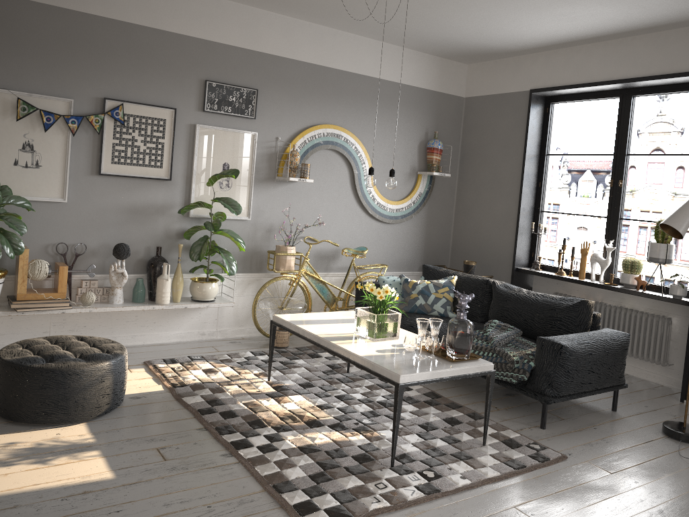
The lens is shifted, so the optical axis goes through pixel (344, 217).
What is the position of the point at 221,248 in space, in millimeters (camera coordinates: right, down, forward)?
(-1056, 259, 5092)

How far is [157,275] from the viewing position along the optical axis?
4.87 m

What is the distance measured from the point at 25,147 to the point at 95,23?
1.09 metres

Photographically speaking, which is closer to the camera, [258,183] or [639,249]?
[258,183]

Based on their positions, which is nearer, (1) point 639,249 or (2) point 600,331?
(2) point 600,331

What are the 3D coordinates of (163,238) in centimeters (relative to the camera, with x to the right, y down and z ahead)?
(-154, 18, 505)

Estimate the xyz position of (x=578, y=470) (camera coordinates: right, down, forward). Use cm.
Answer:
(130, 140, 331)

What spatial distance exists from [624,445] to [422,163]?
3.64 metres

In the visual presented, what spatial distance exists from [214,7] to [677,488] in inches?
188

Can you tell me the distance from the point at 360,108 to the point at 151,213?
235cm

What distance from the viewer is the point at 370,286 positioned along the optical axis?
12.3 feet

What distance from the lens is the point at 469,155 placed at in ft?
22.2

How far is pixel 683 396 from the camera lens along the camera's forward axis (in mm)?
4705

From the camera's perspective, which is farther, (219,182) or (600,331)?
(219,182)

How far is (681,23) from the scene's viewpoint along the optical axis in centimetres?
478

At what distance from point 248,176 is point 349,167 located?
113 cm

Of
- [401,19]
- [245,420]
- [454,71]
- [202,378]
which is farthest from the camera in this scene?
[454,71]

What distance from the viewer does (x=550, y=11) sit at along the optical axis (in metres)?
4.74

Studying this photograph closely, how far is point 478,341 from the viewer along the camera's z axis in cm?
440

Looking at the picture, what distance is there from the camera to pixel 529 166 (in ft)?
20.1

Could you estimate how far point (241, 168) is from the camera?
17.6 feet

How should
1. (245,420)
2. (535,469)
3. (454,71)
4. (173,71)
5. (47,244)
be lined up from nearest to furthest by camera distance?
(535,469)
(245,420)
(47,244)
(173,71)
(454,71)

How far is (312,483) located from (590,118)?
41497mm
